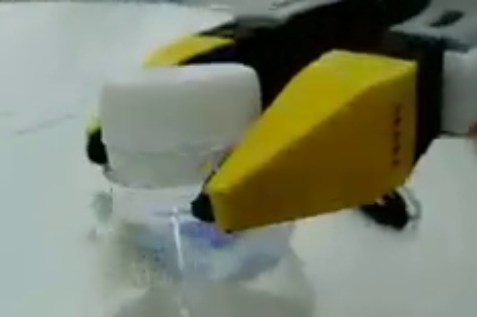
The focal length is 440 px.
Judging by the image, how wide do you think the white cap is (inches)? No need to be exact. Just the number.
1
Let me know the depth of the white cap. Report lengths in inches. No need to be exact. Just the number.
3
